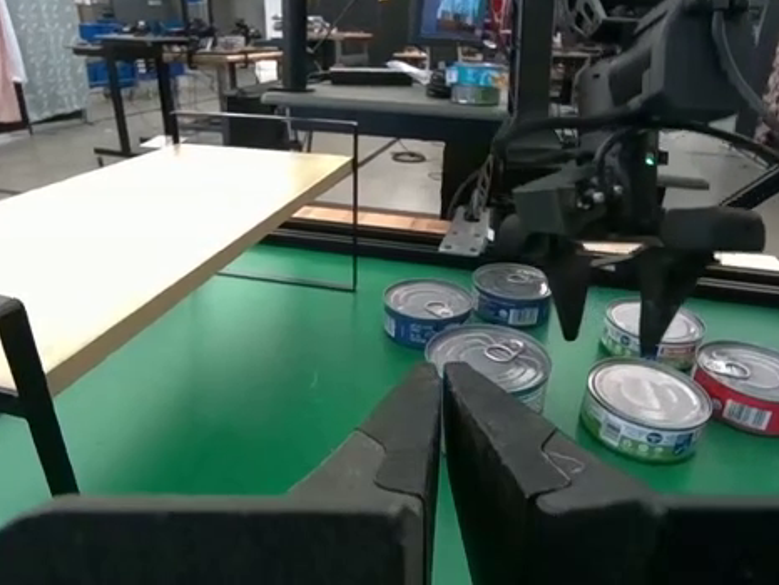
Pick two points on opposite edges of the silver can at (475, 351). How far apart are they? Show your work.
Physical size ≈ 8.5 cm
Opposite edges: (436, 336), (547, 379)
Size in pixels = √((547 − 436)² + (379 − 336)²) = 119 px
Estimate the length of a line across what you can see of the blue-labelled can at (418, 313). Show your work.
Physical size ≈ 7.8 cm
Opposite edges: (385, 313), (470, 313)
Size in pixels = 470 − 385 = 85 px
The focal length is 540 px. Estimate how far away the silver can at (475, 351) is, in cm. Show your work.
Distance = focal length × physical size / size in pixels = 540 × 8.5 / 119 = 38.6 cm
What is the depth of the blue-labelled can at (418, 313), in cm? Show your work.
Distance = focal length × physical size / size in pixels = 540 × 7.8 / 85 = 49.6 cm
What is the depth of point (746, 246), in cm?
32.6
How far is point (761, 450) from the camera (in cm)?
38.6
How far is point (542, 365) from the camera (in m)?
0.362
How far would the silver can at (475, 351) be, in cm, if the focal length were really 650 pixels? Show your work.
Distance = focal length × physical size / size in pixels = 650 × 8.5 / 119 = 46.4 cm
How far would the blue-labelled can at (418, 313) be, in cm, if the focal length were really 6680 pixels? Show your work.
Distance = focal length × physical size / size in pixels = 6680 × 7.8 / 85 = 613.0 cm
